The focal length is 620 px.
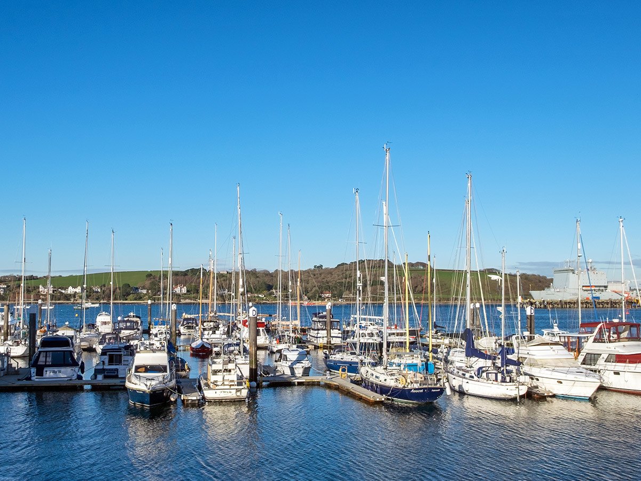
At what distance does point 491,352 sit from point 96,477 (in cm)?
4023

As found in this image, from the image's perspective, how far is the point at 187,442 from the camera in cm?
2948

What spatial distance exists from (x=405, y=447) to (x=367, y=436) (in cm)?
239

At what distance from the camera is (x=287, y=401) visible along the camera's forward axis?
129 ft

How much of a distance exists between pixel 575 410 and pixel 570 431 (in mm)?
5501

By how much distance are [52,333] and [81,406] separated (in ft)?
116

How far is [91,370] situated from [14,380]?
11.8 m

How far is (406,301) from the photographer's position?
5138 centimetres

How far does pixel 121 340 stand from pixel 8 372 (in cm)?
2268

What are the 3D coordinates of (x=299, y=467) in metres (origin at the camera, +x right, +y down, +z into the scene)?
(-0.91, 9.70, 26.40)

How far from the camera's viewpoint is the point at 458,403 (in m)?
39.3

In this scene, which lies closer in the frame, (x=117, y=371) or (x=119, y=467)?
(x=119, y=467)

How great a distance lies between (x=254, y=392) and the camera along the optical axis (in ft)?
136

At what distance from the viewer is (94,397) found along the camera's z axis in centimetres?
3997

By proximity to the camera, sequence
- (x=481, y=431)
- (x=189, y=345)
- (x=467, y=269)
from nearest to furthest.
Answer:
1. (x=481, y=431)
2. (x=467, y=269)
3. (x=189, y=345)

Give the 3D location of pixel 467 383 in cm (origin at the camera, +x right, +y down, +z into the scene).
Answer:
(973, 954, 4153)

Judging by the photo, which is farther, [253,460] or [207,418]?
[207,418]

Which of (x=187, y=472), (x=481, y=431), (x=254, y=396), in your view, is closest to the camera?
(x=187, y=472)

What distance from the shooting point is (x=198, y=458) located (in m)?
27.2

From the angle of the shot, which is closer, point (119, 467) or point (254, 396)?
point (119, 467)

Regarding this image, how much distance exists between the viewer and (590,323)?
5522 centimetres

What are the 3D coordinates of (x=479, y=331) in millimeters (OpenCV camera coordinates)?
(20016, 11513, 78883)

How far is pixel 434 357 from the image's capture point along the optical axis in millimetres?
57531
